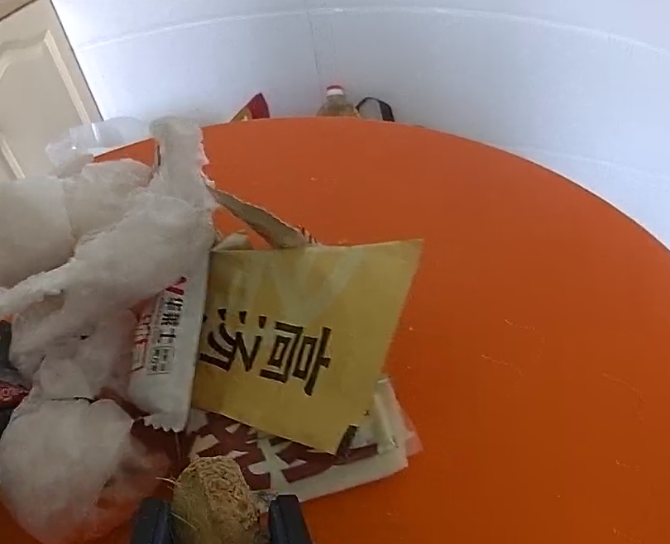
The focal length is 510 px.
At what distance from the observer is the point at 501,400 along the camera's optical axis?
168 mm

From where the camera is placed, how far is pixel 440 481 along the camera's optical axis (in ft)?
0.486

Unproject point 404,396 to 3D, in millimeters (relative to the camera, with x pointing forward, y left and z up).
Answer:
(171, -25, -41)

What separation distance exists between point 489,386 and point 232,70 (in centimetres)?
102.5

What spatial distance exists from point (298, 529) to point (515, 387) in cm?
10.7

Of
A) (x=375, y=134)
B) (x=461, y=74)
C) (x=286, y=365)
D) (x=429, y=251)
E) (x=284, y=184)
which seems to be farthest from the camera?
(x=461, y=74)

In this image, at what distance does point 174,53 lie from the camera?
101.7cm

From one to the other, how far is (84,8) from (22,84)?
0.233 metres

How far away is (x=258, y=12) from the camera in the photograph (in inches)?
37.09

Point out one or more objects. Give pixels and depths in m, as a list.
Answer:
- round orange table (599,365): 0.176 m
- yellow packet (300,333): 0.161 m

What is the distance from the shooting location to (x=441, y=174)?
0.265 m

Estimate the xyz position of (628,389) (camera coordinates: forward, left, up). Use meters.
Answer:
(0.168, -0.114, -0.036)

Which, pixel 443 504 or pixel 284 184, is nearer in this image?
pixel 443 504

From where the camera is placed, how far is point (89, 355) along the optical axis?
0.407ft

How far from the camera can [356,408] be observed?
147mm

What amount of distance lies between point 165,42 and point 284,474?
1.082m

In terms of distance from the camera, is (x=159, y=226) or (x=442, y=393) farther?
(x=442, y=393)

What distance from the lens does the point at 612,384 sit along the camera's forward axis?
0.557ft
